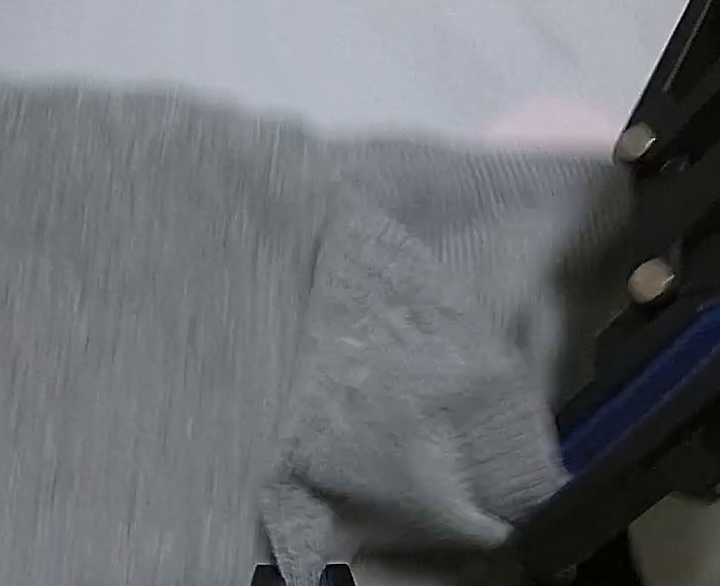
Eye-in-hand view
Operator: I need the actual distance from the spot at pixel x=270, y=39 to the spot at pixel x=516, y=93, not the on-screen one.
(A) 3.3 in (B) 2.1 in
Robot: A
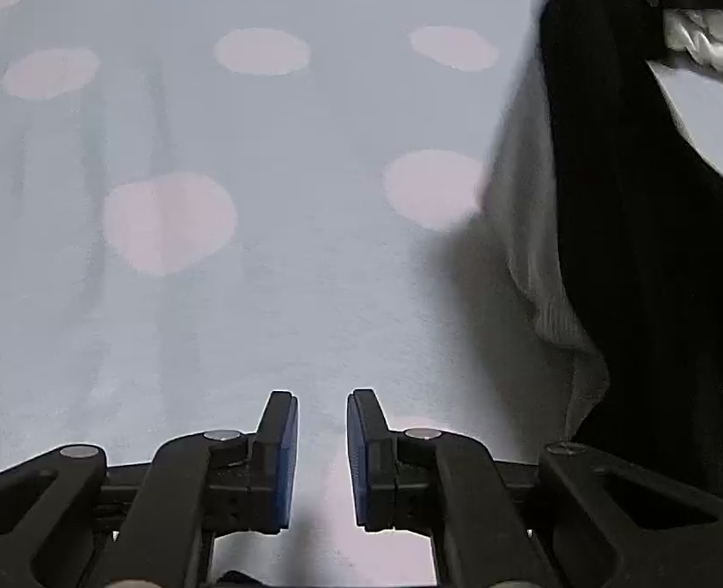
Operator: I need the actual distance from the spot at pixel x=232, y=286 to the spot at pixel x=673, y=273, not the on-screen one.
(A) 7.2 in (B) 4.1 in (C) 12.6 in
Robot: A
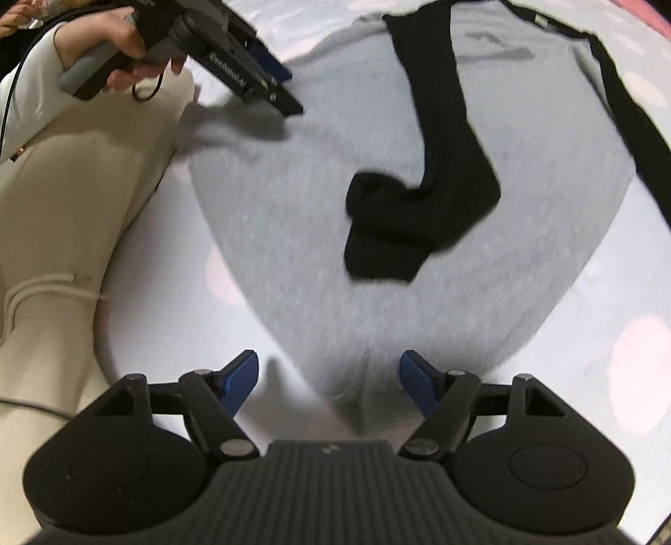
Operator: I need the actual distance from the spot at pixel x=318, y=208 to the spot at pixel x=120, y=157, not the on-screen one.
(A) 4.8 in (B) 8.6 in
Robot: B
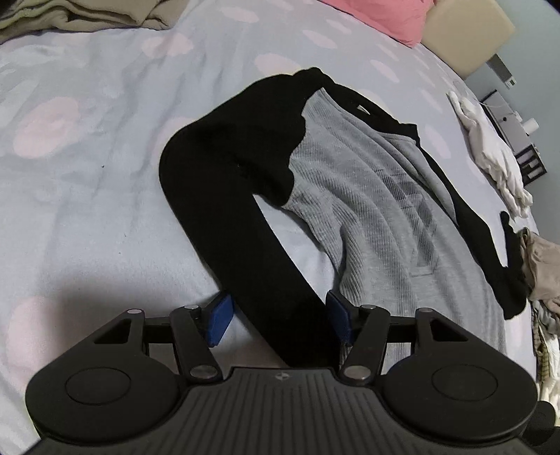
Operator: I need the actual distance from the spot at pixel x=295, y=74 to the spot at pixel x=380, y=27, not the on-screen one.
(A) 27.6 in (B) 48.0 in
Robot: A
